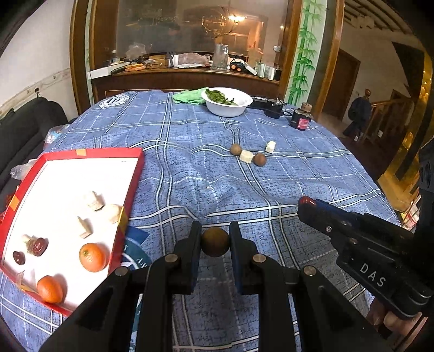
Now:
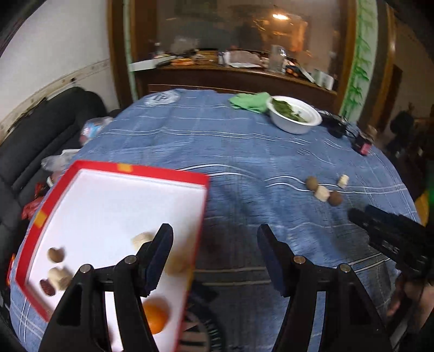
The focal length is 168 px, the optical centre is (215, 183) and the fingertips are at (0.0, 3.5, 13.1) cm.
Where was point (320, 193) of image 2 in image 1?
[244, 156]
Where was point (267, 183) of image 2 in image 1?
[193, 150]
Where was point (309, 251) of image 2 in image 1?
[228, 195]
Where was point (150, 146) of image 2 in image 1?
[101, 136]
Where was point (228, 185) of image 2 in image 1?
[159, 154]
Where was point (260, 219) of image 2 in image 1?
[181, 174]
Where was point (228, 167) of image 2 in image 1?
[161, 142]
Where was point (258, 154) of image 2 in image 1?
[189, 133]
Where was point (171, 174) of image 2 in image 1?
[114, 151]
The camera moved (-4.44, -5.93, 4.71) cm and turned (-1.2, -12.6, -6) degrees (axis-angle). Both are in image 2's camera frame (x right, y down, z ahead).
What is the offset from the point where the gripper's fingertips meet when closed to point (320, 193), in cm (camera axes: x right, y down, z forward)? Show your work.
Match in image 1: (244, 156)
Lens distortion: too large to triangulate
Depth ≈ 21.5 cm
Right of the camera ≈ 15.8 cm
Down from the camera ≈ 1.6 cm
Offset = (right, down, depth) − fingertips = (15.8, 1.6, 21.5) − (0.0, 3.5, 13.1) = (15.8, -1.9, 8.4) cm
Between the fingers? no
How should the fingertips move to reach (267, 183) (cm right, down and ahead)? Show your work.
Match in image 1: (193, 150)
Lens distortion: small
Without the rotation = (193, 150) rotated by (1.2, 12.6, 6) degrees = (234, 146)
Disparity in y = 146 − 183 = -37 px
Pixels from centre = 146 − 183 = -37 px
Depth = (focal length × move down − pixels from centre × move ahead) ÷ disparity = (168 × (-5.93) − (-37) × 4.71) ÷ (-37) = (-996.24 − (-174.27)) ÷ (-37) = -821.97 ÷ (-37) = 22.2 cm
Right of the camera ≈ 7.2 cm
Down from the camera ≈ 0.0 cm
Offset = (right, down, depth) − fingertips = (7.2, 0.0, 22.2) − (0.0, 3.5, 13.1) = (7.2, -3.5, 9.1) cm
Between the fingers? no
